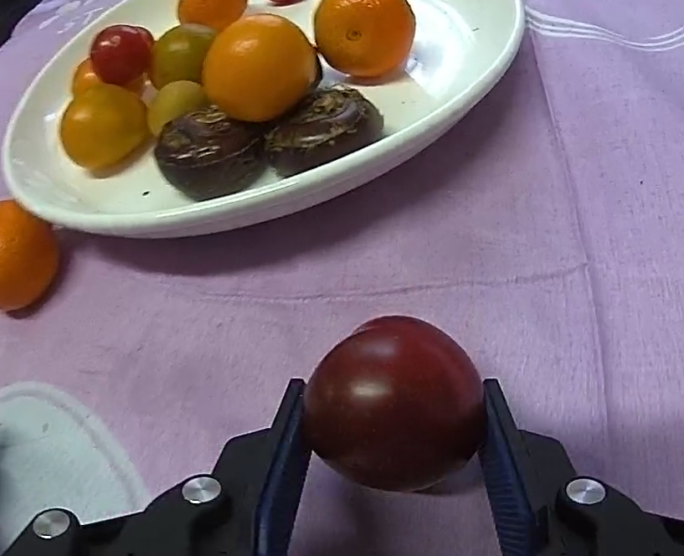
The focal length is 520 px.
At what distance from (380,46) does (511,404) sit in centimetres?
14.6

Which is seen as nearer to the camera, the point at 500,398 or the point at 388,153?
the point at 500,398

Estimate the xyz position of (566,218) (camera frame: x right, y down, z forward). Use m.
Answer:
(0.074, -0.020, 0.159)

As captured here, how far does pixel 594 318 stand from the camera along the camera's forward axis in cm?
13.7

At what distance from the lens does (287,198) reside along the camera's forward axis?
0.473 feet

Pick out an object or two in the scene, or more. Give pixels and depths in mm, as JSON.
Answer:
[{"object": "dark red tomato", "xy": [393, 404], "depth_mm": 97}]

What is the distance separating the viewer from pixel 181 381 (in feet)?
0.509

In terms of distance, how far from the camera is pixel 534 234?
15.9cm

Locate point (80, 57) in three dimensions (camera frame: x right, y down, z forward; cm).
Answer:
(-16.1, -13.0, 26.2)

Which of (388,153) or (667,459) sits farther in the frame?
(388,153)

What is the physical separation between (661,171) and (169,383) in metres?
0.185

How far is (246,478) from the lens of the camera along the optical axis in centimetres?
8.6

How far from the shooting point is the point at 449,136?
0.192 m

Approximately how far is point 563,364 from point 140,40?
0.686 ft

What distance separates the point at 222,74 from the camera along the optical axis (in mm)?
161

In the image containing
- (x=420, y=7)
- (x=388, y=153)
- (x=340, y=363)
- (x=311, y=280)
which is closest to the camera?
(x=340, y=363)

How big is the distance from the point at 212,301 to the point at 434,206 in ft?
0.270

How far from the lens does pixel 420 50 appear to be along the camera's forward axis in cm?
22.1
